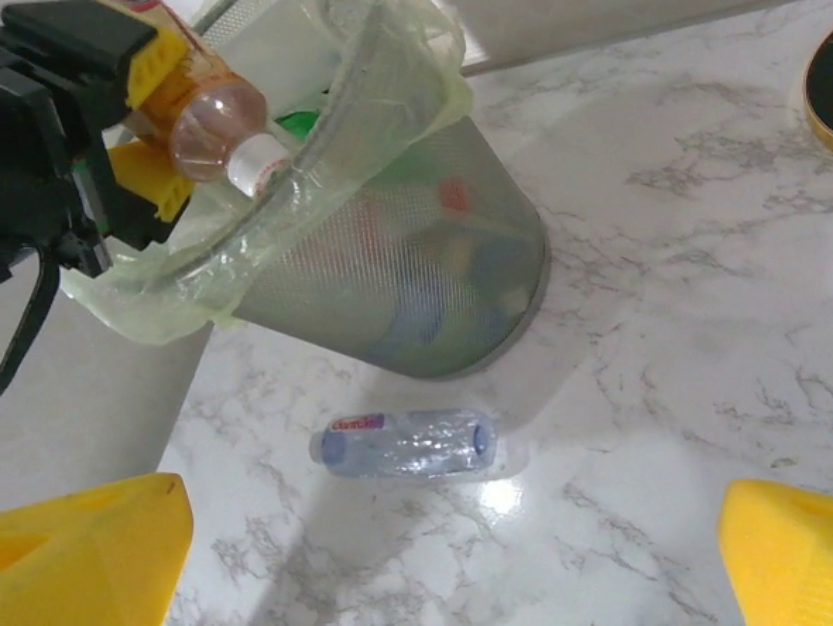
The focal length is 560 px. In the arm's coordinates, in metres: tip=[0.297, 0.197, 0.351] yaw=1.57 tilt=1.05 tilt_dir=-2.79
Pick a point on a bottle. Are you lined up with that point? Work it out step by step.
Bottle: pixel (446, 441)
Spot straight below the gripper: (743, 580)
Error right in the picture ~ -0.190 m
Error up in the picture ~ 0.103 m
Picture right, in the arm's axes = (cos(yaw), sin(yaw)) = (cos(1.57), sin(1.57)) = (0.001, 1.000)
Picture up, in the arm's axes = (-sin(yaw), cos(yaw)) = (-1.000, 0.001)
Move = error right * picture right + error up * picture up = -0.190 * (0.001, 1.000) + 0.103 * (-1.000, 0.001) = (-0.103, -0.190) m
New position = tip + move = (0.297, 0.197) + (-0.103, -0.190) = (0.194, 0.007) m
Distance to move = sqrt((-0.103)**2 + (-0.190)**2) = 0.216 m
Lined up (within 0.02 m)? 0.216 >= 0.02, so no
